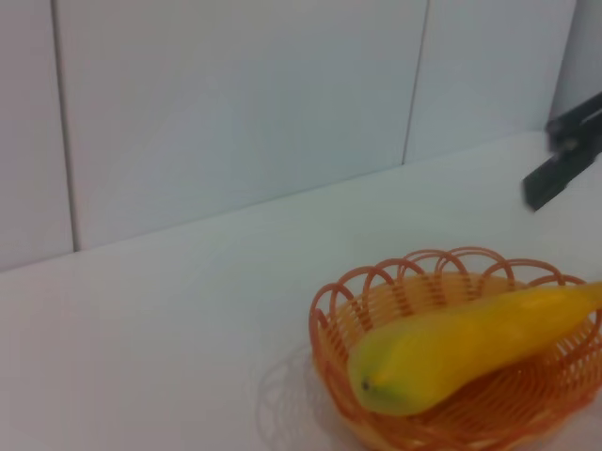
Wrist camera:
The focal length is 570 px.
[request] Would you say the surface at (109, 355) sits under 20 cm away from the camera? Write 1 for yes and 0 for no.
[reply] 0
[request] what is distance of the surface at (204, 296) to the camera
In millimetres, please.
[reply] 372 mm or so.
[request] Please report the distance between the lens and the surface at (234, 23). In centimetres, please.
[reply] That's 42.8 cm.
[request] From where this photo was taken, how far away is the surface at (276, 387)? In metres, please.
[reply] Roughly 0.296 m from the viewpoint.
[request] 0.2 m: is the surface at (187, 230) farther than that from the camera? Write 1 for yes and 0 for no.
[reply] 1
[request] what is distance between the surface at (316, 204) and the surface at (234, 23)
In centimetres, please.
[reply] roughly 17.9 cm
